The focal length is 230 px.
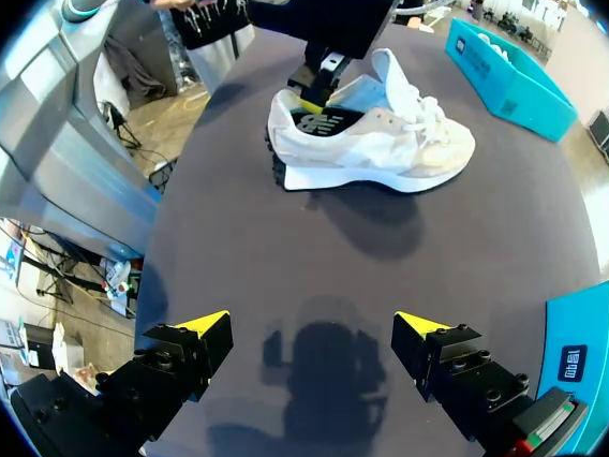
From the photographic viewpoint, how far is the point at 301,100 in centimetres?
21.4

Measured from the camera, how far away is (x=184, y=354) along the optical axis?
63 millimetres

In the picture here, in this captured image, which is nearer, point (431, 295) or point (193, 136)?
point (431, 295)

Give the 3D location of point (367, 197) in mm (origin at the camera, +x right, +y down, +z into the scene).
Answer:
(81, -40, 284)

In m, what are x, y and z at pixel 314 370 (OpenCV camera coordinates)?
(0.010, 0.157, 0.214)

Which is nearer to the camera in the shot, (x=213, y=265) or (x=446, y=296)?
(x=446, y=296)

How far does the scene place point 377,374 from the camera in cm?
20.2

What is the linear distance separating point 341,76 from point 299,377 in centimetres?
53.2

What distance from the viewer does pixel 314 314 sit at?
0.780 ft

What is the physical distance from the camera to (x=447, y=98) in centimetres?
35.3

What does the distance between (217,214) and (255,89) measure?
11.80 inches

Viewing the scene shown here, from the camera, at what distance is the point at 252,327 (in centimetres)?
24.0

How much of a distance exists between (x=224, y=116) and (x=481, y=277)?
51.1 cm

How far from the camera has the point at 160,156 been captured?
1502mm

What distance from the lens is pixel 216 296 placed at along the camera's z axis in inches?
10.17

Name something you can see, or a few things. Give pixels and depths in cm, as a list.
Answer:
- sneaker (384, 147): 22.7 cm

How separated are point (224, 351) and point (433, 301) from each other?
0.760 ft
